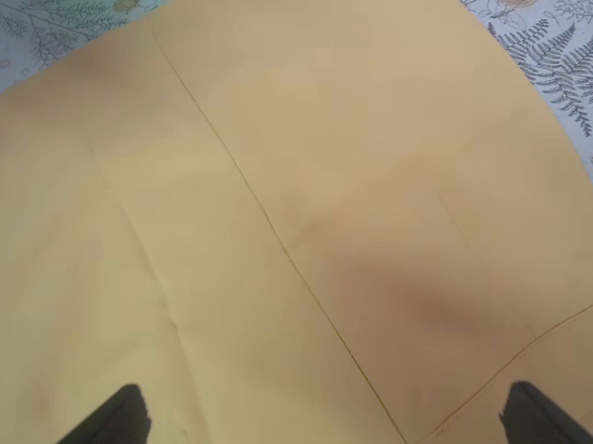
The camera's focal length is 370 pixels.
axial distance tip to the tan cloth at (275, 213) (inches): 6
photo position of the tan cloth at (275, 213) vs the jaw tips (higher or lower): higher
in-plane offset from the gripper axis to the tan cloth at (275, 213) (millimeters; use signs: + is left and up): +36, -33
